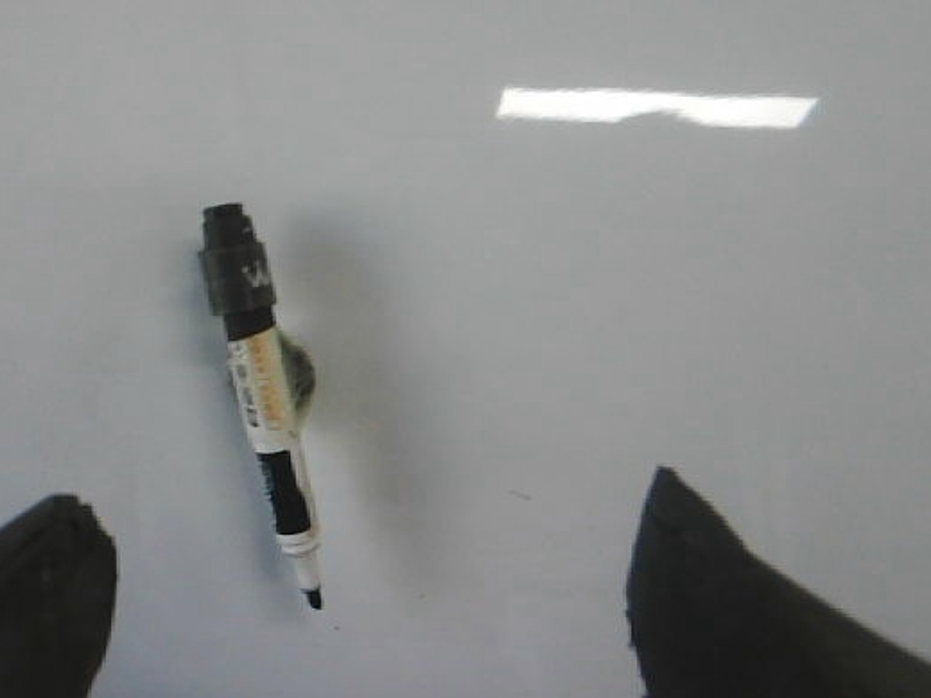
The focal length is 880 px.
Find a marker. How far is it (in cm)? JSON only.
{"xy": [235, 271], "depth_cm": 27.1}
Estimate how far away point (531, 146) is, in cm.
28.6
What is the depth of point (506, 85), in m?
0.28
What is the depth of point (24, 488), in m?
0.32
